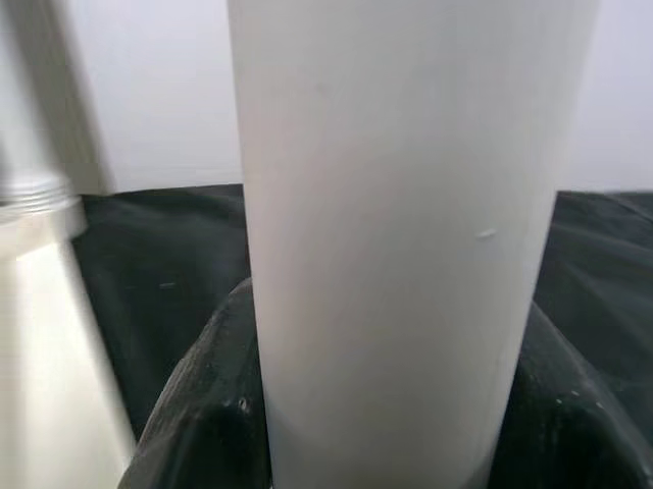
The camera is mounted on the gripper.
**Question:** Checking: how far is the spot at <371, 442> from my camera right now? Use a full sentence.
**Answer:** The estimated depth of the spot at <371, 442> from the camera is 5.7 cm.

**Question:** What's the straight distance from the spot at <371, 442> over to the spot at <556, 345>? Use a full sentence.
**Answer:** As the crow flies, the spot at <371, 442> to the spot at <556, 345> is 3.1 cm.

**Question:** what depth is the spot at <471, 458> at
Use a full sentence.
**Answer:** From where the picture was taken, the spot at <471, 458> is about 5.9 cm away.

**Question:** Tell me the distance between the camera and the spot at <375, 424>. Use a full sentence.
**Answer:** The photo places the spot at <375, 424> at a depth of 5.6 cm.

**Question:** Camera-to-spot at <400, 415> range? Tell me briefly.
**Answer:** The depth at the spot at <400, 415> is 5.5 cm.

